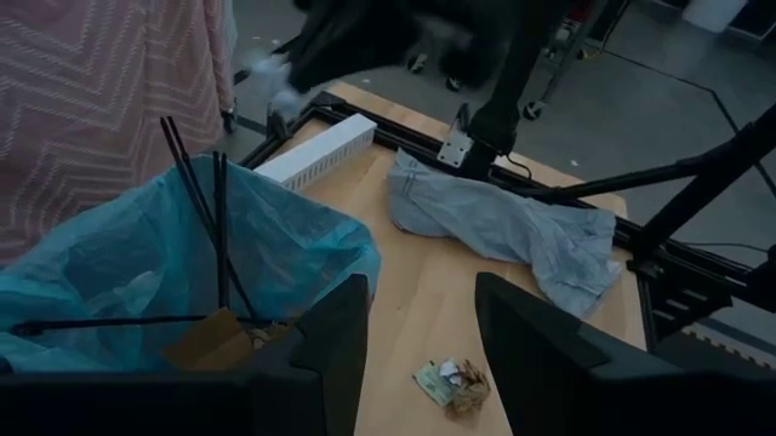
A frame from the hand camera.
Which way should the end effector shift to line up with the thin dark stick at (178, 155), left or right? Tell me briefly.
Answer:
Going by the photo, left.
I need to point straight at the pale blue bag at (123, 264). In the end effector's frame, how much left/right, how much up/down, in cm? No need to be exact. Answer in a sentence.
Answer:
You'd move 22 centimetres to the left and 8 centimetres down.
